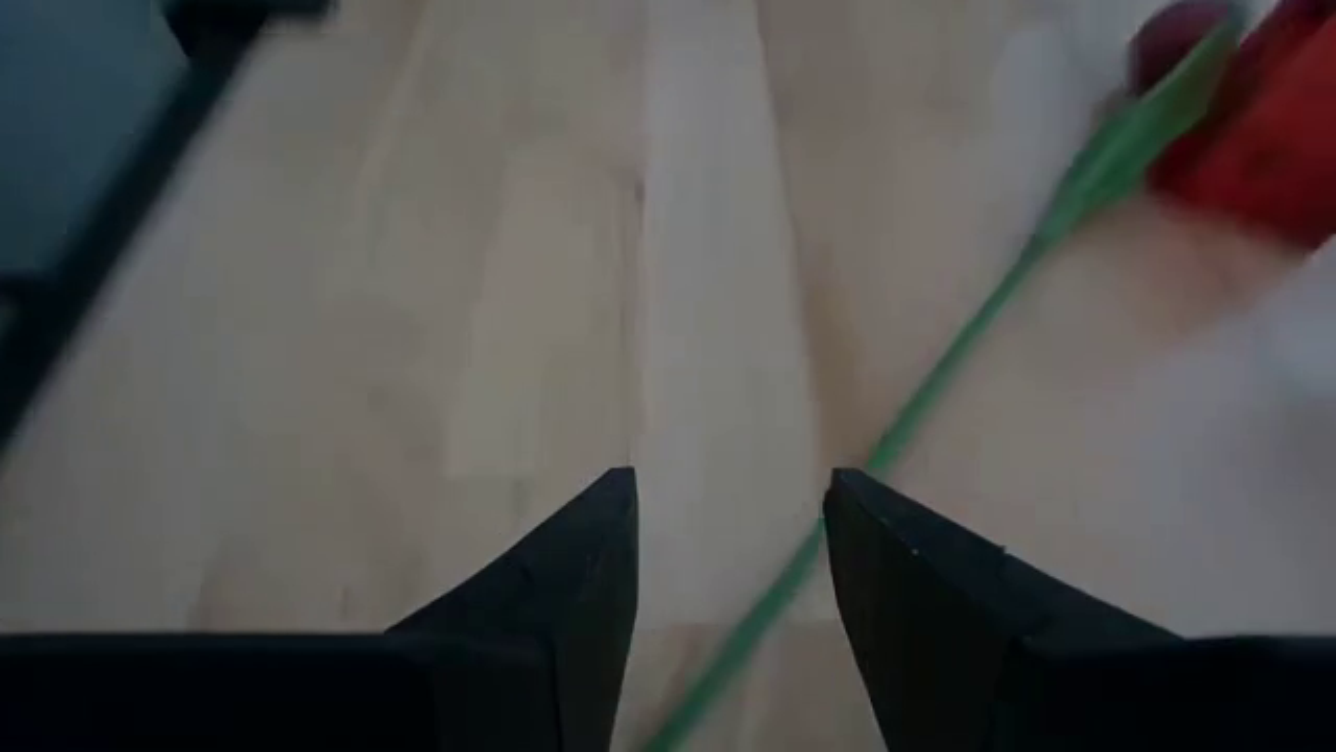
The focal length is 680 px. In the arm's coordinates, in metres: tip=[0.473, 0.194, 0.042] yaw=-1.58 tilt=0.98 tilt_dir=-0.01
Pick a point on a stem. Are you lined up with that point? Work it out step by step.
Stem: at (942, 377)
Where the gripper would land if lowered straight down: (722, 592)
Offset right in the picture ≈ 0.062 m
Offset up in the picture ≈ 0.060 m
Picture right, in the arm's axes = (cos(yaw), sin(yaw)) = (cos(-1.58), sin(-1.58)) = (-0.009, -1.000)
Picture up, in the arm's axes = (-sin(yaw), cos(yaw)) = (1.000, -0.009)
Move = offset right × picture right + offset up × picture up = 0.062 × (-0.009, -1.000) + 0.060 × (1.000, -0.009) = (0.059, -0.063) m
New position = tip + move = (0.473, 0.194) + (0.059, -0.063) = (0.532, 0.131) m
Length of the move = √(0.059² + (-0.063)²) = 0.086 m
Lined up (within 0.02 m)? 0.086 ≥ 0.02, so no
